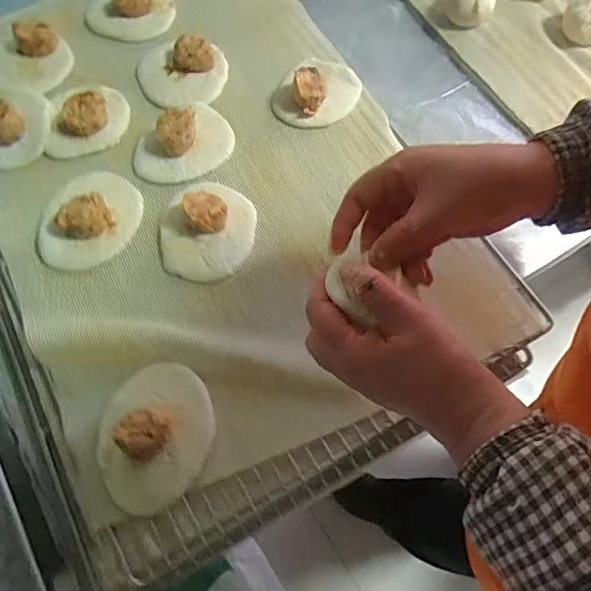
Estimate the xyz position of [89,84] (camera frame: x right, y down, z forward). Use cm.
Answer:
(-21.8, -22.3, 51.1)

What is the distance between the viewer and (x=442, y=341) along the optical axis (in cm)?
26.0

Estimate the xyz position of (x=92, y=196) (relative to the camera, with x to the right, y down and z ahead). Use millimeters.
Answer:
(-180, -88, 429)

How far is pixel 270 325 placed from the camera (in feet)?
1.363

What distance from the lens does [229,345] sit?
1.316ft

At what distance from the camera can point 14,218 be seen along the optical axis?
1.513ft

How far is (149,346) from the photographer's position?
40.2cm

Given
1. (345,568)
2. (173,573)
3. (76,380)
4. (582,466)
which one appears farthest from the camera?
(345,568)

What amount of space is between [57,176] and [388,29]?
424 mm

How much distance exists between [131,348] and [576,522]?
32.7 centimetres

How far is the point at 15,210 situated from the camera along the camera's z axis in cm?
46.3

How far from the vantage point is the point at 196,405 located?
380 millimetres

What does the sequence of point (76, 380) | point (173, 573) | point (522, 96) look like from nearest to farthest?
point (173, 573)
point (76, 380)
point (522, 96)

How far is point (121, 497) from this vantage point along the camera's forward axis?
0.361m

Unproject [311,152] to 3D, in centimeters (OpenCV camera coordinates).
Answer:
(1.6, -14.5, 48.9)

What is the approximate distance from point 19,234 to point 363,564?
0.979 metres

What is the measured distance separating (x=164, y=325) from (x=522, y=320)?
1.026 ft

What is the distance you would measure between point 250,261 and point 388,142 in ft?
0.650

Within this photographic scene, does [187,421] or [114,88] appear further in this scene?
[114,88]

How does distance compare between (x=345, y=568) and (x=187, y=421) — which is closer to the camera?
(x=187, y=421)

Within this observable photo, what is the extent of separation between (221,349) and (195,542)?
0.145 m

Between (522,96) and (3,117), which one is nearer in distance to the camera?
(3,117)

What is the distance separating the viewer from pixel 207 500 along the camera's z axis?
1.198 ft
